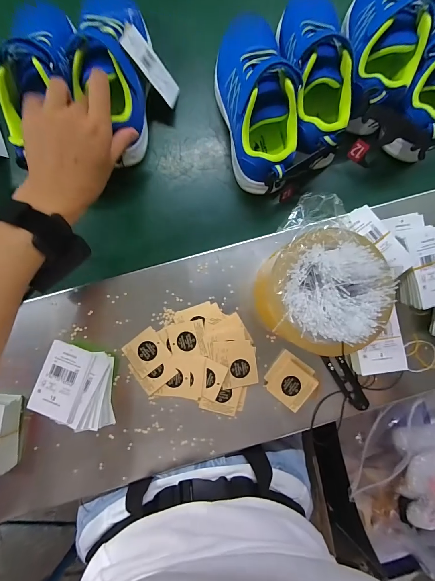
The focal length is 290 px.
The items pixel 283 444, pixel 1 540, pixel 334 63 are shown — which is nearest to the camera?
pixel 334 63

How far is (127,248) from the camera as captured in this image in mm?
373

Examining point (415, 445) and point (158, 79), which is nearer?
point (158, 79)

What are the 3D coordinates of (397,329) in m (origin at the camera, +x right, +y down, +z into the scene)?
(0.202, 0.043, 0.322)

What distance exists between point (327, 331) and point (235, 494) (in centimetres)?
22.7

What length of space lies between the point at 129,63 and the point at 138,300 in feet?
0.853

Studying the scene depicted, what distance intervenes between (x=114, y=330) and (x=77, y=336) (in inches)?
1.68

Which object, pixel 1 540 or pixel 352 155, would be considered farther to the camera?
pixel 1 540

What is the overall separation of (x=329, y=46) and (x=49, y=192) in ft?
1.114

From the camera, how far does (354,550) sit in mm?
559

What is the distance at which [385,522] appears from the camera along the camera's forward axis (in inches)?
20.95

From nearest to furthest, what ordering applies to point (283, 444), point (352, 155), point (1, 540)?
1. point (352, 155)
2. point (283, 444)
3. point (1, 540)

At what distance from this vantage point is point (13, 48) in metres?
0.300

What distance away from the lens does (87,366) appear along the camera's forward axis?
318 mm

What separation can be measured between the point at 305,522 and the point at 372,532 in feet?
1.116

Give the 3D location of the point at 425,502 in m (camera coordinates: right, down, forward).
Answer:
(0.358, 0.365, 0.496)

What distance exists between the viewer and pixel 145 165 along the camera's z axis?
0.373m

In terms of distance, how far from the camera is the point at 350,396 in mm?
353

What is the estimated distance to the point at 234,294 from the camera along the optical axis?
1.152ft

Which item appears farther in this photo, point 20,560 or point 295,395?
point 20,560

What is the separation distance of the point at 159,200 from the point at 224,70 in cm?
16.9

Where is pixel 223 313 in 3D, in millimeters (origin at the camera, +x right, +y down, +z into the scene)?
(7, 28, 347)

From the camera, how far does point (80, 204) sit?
0.272 m
